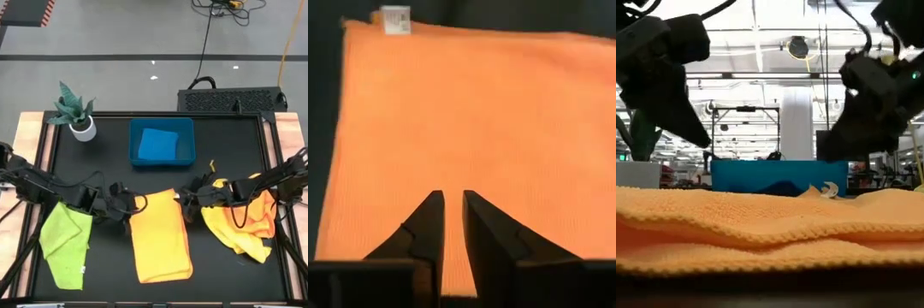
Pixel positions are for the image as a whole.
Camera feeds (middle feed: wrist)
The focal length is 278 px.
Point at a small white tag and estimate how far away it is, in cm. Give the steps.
Position in the image: (395, 20)
Endpoints: (383, 20), (410, 20)
Apparent size = 410 - 383 = 27 px
Real size ≈ 2.3 cm
Distance from the camera = focal length * real size / apparent size = 278 * 2.3 / 27 = 23.7 cm
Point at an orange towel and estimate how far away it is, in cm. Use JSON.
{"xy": [512, 146], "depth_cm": 19.7}
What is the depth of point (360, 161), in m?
0.188
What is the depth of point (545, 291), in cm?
4.7
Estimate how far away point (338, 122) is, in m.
0.200
